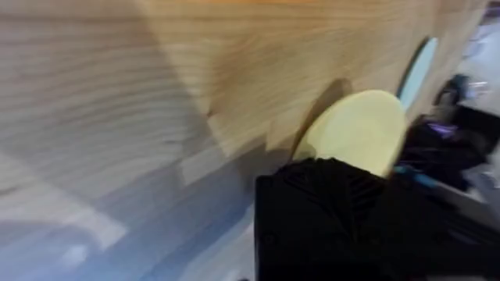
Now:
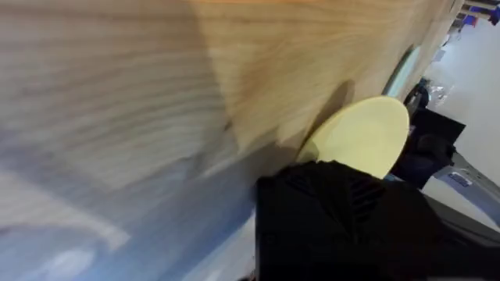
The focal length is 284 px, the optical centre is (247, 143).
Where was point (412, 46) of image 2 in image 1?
[427, 39]
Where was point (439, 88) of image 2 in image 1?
[479, 84]
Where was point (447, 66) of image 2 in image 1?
[486, 60]
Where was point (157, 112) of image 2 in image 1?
[133, 96]
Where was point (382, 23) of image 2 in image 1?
[375, 15]
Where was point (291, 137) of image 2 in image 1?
[287, 129]
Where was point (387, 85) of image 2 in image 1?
[402, 80]
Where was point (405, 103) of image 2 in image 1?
[437, 100]
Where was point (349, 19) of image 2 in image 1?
[329, 13]
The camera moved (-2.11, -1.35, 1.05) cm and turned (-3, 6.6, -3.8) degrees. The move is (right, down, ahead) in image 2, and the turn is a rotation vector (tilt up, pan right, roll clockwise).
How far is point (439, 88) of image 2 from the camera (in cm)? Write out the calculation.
In image 1: (479, 84)
Lens distortion: small
With the camera's turn undone = (479, 84) rotated by (3, -6.6, 3.8) degrees = (434, 87)
Disparity in x = 434 − 439 = -5 px, too small to triangulate
Depth by eye ≈ 232.3 cm
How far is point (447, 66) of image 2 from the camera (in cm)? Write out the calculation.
In image 1: (486, 60)
Lens distortion: small
With the camera's turn undone = (486, 60) rotated by (3, -6.6, 3.8) degrees = (443, 65)
Disparity in x = 443 − 447 = -4 px, too small to triangulate
Depth by eye ≈ 228.3 cm
